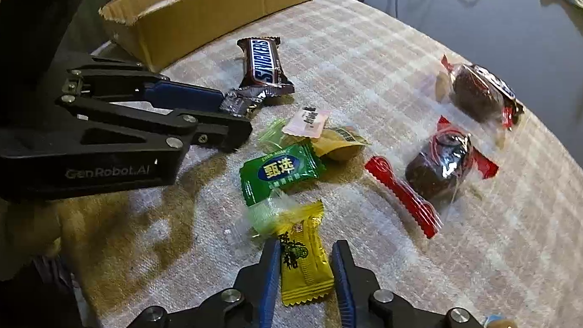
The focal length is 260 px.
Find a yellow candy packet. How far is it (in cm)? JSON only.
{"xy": [307, 277], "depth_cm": 11.1}
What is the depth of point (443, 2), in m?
0.49
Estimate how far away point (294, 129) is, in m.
0.15
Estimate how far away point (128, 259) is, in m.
0.12
